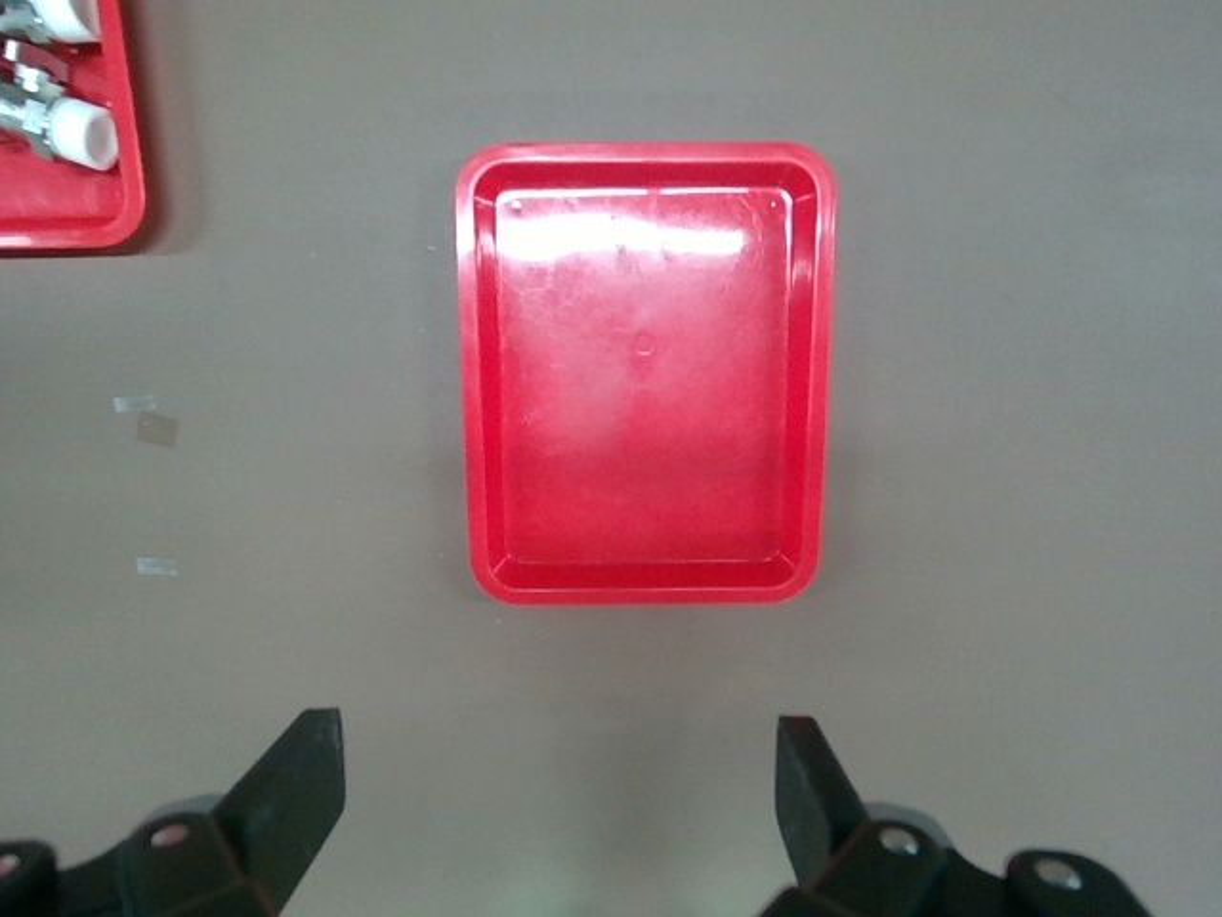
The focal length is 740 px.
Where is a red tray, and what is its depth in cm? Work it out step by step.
Location: (650, 373)
Edge pixels: (645, 144), (645, 602)
Span in the image = 602 − 144 = 458 px
Actual span ≈ 33.0 cm
Distance = focal length × actual span ÷ span in the image = 740 × 33.0 ÷ 458 = 53.3 cm
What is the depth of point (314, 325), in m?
0.556
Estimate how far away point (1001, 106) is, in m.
0.527
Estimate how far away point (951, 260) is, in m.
0.548
